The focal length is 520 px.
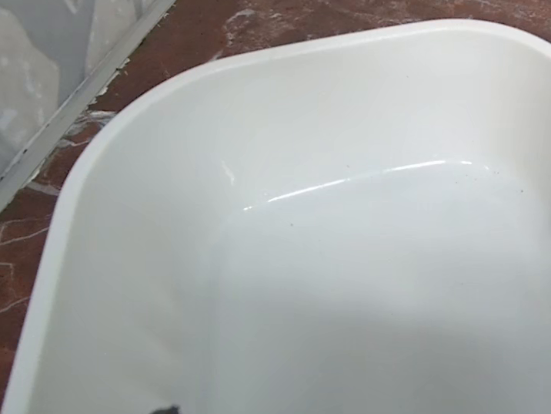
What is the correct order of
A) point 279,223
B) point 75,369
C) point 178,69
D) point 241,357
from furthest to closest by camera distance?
point 178,69 → point 279,223 → point 241,357 → point 75,369

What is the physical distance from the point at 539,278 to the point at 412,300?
48 mm

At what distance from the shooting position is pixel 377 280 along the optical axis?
0.196m

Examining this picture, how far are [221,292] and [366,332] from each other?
0.058 metres

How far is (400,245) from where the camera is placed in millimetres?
200

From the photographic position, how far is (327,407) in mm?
180

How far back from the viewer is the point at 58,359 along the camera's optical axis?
15.0 centimetres

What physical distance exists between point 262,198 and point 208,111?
44 millimetres

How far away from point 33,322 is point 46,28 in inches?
10.25

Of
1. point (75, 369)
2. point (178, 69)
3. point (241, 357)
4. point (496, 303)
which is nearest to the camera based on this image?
point (75, 369)

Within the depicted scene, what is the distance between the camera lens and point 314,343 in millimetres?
193

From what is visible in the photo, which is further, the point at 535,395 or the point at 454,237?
the point at 454,237

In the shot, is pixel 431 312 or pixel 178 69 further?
pixel 178 69

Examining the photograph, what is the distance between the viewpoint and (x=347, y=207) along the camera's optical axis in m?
0.215

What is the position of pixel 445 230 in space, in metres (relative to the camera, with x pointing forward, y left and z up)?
(0.197, -0.066, -0.009)

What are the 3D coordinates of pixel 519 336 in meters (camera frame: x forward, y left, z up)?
(0.169, -0.083, -0.043)

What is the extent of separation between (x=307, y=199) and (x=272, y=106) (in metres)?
0.042

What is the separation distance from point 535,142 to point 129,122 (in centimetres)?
13.8

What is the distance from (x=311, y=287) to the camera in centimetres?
20.4

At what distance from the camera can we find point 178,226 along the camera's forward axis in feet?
0.678

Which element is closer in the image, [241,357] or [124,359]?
[124,359]

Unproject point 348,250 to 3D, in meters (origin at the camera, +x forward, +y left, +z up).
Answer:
(0.206, -0.030, -0.016)

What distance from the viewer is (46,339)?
148 millimetres
